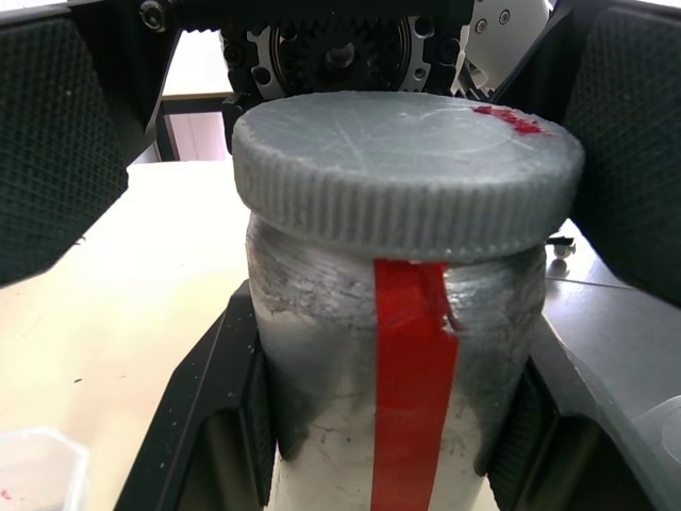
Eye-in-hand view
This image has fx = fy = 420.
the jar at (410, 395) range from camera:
5.8 centimetres.
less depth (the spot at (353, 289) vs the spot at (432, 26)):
The spot at (353, 289).
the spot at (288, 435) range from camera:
7.0 centimetres.
